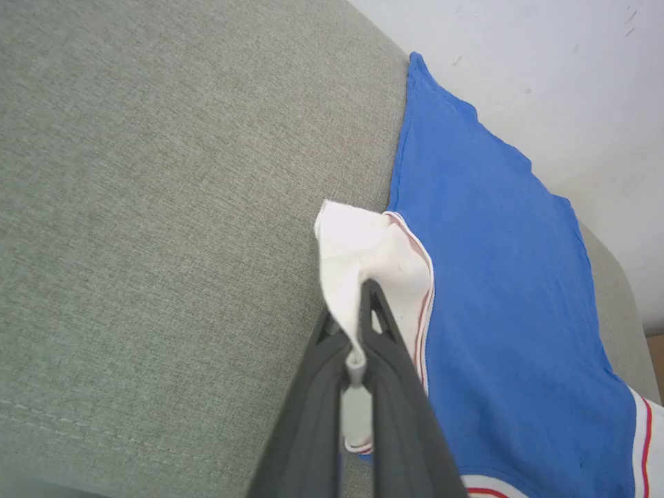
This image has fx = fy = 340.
The blue cloth near [501, 277] further away than the surface at [172, 135]? (Y/N)
Y
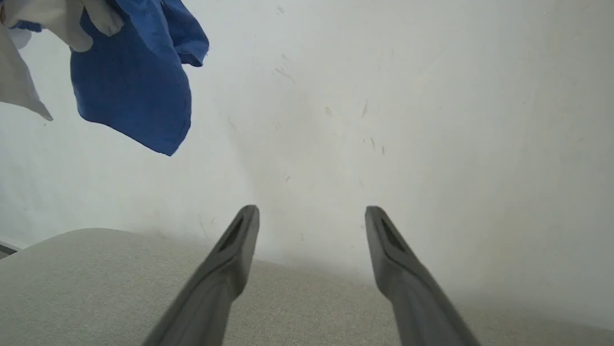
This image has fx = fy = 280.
The plain white wall near [461, 89] further away than the surface at [76, 257]? (Y/N)
N
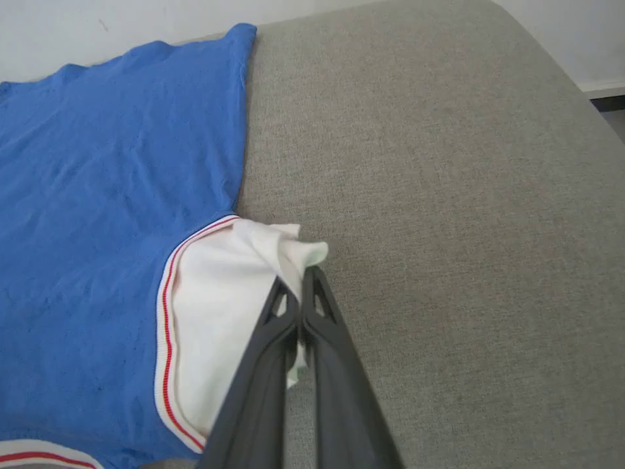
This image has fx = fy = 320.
The surface at [17, 434] further away than the surface at [177, 32]? (Y/N)
N
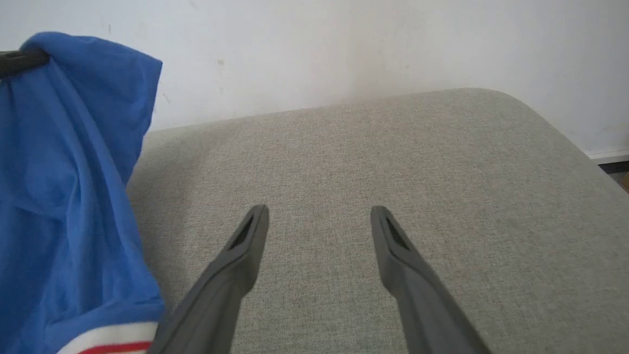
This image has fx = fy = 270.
The white wall near [354, 32] further away than the surface at [608, 136]? (Y/N)
N
